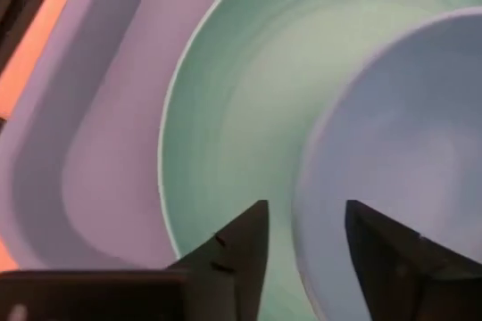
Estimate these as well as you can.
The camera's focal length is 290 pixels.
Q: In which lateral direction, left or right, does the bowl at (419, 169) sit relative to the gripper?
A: Right
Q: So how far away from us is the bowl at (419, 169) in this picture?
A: ~14.8 cm
